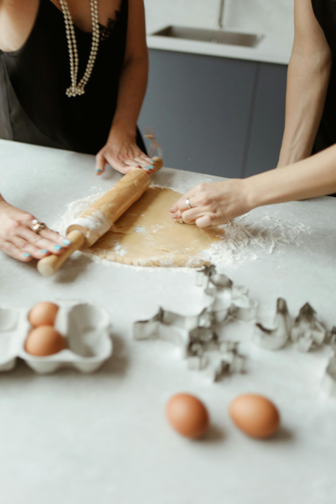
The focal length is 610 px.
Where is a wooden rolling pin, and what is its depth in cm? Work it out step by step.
Pixel: (101, 215)
Edge pixels: (41, 274), (161, 159)
Span in pixels = sqrt((161 - 41)^2 + (274 - 159)^2) = 166 px
Physical span ≈ 24.7 cm
Depth = focal length * physical span / span in pixels = 610 * 24.7 / 166 = 90.8 cm
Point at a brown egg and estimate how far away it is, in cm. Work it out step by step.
Pixel: (255, 415)
Edge pixels: (231, 402), (278, 428)
Span in pixels = sqrt((278 - 231)^2 + (428 - 402)^2) = 54 px
Physical span ≈ 5.6 cm
Depth = focal length * physical span / span in pixels = 610 * 5.6 / 54 = 63.3 cm
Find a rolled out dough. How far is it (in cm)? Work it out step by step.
Pixel: (155, 235)
Edge pixels: (99, 240), (222, 235)
Span in pixels = sqrt((222 - 99)^2 + (240 - 235)^2) = 123 px
Physical span ≈ 18.8 cm
Depth = focal length * physical span / span in pixels = 610 * 18.8 / 123 = 93.2 cm
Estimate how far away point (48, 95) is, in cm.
111.8
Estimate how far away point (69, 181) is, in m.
1.053
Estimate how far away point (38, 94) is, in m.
1.114
